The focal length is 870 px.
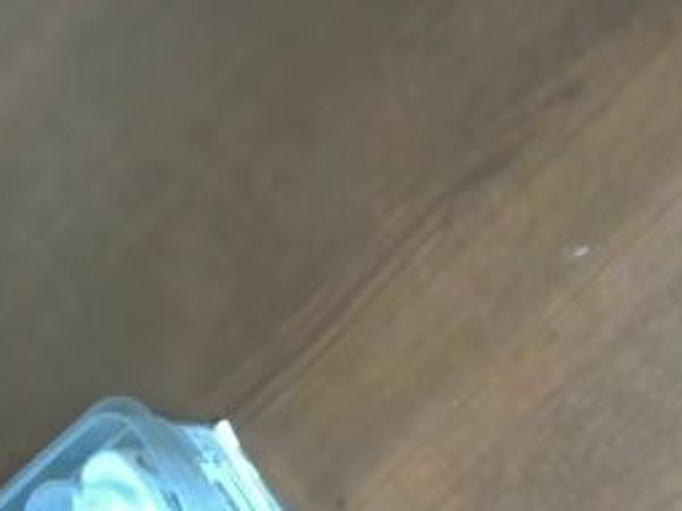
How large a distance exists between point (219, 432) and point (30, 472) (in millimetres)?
99

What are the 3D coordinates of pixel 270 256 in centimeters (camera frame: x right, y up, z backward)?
(-3.9, -0.1, -48.9)

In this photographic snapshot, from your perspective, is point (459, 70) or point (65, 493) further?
point (459, 70)

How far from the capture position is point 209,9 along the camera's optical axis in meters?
0.531

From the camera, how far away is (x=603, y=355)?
0.418m

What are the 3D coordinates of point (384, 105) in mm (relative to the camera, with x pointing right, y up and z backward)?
(25, 84, -479)

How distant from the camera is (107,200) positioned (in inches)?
21.06

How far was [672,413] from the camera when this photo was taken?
1.321 ft

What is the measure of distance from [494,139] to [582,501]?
18.7 cm

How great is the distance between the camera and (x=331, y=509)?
1.488ft

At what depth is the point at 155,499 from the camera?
0.385 meters

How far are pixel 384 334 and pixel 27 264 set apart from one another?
241 millimetres

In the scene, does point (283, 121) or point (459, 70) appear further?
point (283, 121)

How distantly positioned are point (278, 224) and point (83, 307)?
0.444 ft

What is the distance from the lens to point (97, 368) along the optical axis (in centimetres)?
51.8

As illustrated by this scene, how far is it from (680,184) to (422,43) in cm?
15.8

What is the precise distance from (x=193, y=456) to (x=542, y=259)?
19.7 cm

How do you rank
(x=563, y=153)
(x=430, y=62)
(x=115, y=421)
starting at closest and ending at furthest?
1. (x=115, y=421)
2. (x=563, y=153)
3. (x=430, y=62)

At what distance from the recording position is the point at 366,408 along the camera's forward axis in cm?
45.5

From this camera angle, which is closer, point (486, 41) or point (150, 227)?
point (486, 41)

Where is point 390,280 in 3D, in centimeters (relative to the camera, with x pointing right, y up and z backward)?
(2.7, -1.3, -46.2)

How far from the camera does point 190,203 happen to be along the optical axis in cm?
51.3

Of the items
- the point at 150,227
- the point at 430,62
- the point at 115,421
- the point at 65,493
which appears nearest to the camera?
the point at 65,493
